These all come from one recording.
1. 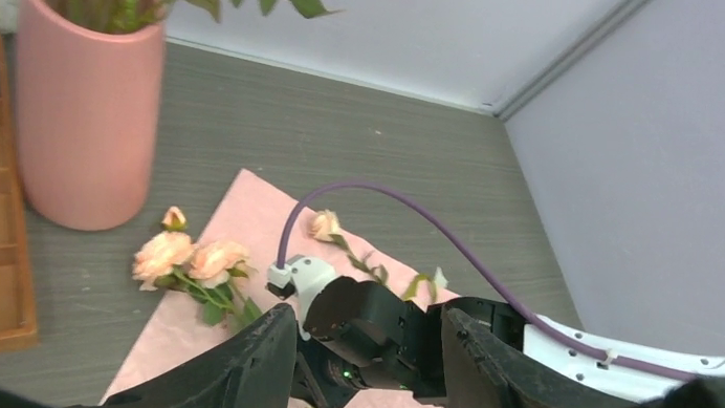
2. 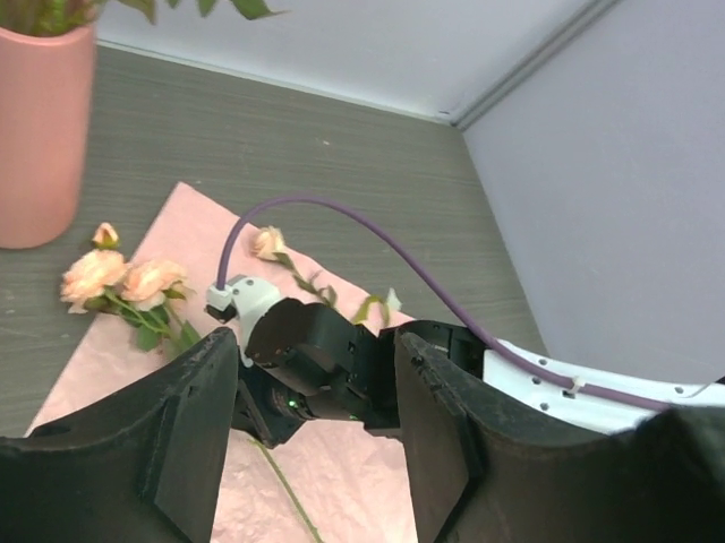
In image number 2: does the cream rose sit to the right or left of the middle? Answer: left
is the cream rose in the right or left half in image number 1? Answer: left
